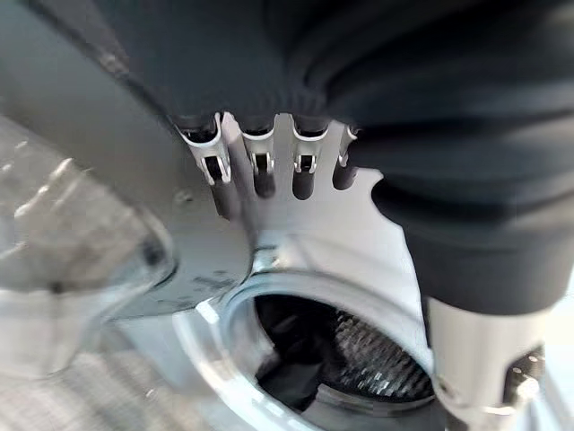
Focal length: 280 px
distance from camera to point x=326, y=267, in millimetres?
325 millimetres.
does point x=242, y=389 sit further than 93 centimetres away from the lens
No.
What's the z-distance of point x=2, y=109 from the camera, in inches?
4.7 inches.
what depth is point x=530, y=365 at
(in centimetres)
8.9 centimetres.
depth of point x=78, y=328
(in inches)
9.2 inches.
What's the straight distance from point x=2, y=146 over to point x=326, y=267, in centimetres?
27.4 centimetres.
